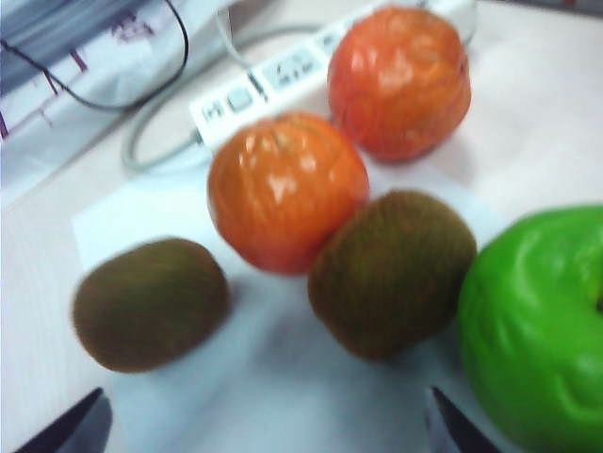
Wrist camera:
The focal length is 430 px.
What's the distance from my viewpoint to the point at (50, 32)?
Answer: around 0.417 m
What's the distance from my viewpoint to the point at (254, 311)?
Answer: around 0.224 m
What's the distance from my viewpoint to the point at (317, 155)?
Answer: around 0.180 m
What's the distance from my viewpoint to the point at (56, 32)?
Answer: around 0.419 m
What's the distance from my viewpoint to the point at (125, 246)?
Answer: around 0.284 m
